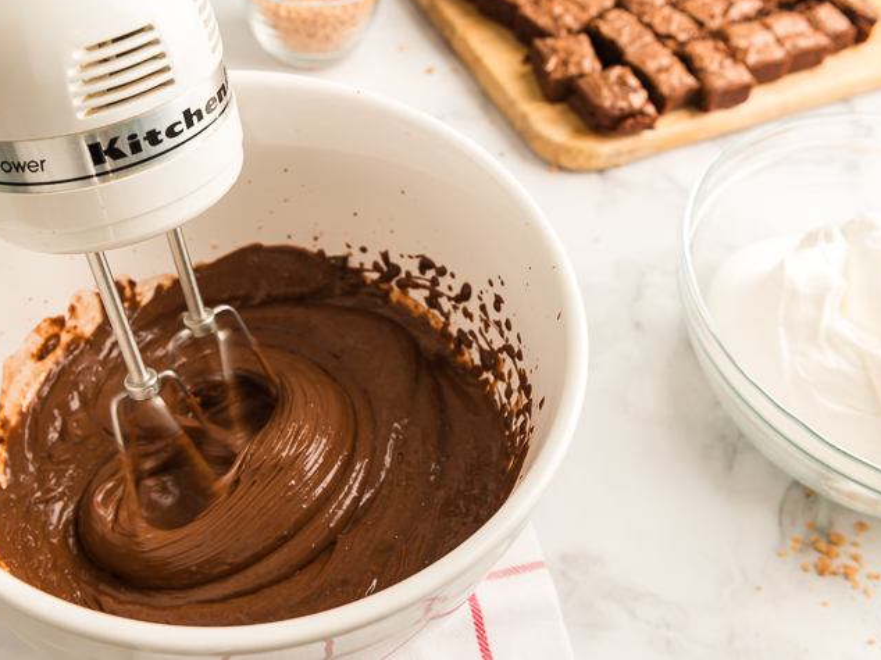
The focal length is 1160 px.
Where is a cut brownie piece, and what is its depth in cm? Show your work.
Pixel: (613, 102)
Endpoints: (573, 88), (656, 117)
Apparent size = √((656 - 573)² + (117 - 88)²) = 88 px
Physical size ≈ 3.8 cm
Depth = focal length × physical size / apparent size = 1160 × 3.8 / 88 = 50.1 cm
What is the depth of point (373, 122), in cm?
36.2
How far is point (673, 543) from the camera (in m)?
0.383
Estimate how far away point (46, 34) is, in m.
0.247
